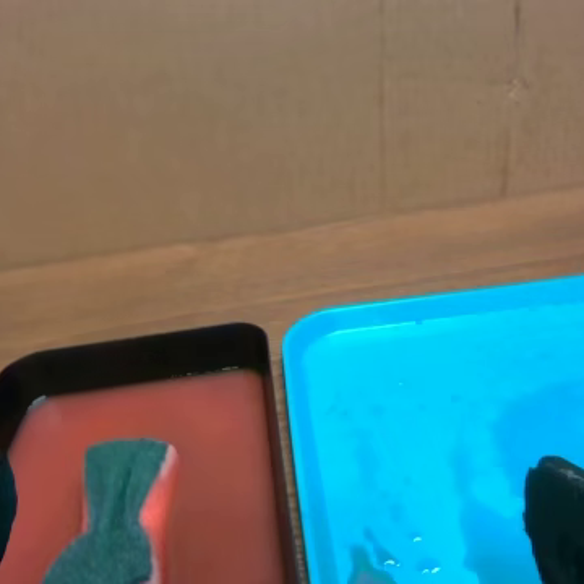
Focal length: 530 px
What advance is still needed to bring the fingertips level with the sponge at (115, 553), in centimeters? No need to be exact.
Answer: 9
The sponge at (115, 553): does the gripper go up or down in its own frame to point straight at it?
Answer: down
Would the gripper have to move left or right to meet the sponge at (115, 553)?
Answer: left
